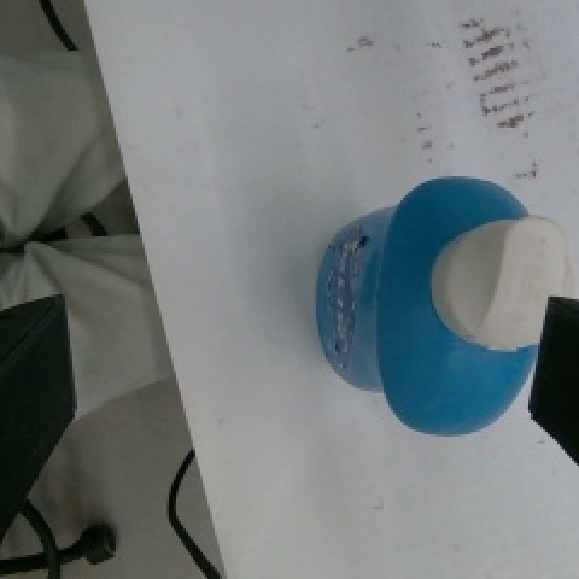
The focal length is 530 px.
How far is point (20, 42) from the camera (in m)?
0.98
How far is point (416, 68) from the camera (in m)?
0.32
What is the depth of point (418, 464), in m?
0.32
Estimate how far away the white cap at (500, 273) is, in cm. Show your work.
Real size ≈ 3.2 cm
Opposite edges: (492, 222), (513, 348)
Size in the image = sqrt((513 - 492)^2 + (348 - 222)^2) = 128 px
Distance from the camera = focal length * real size / size in the image = 530 * 3.2 / 128 = 13.2 cm
